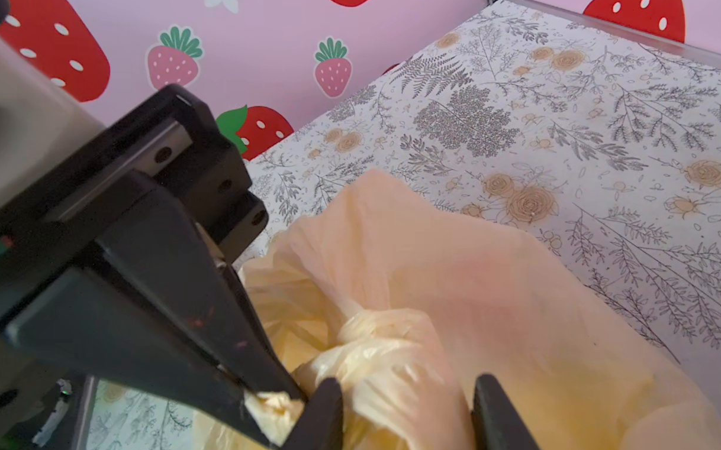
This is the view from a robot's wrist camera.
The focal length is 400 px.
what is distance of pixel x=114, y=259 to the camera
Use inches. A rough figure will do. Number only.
4
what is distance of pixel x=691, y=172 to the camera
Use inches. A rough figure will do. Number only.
12
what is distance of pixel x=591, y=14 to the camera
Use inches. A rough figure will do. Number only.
20
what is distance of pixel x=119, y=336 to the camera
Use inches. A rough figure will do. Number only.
4
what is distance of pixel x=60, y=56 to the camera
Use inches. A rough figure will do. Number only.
22
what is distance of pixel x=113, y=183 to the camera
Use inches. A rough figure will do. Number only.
5
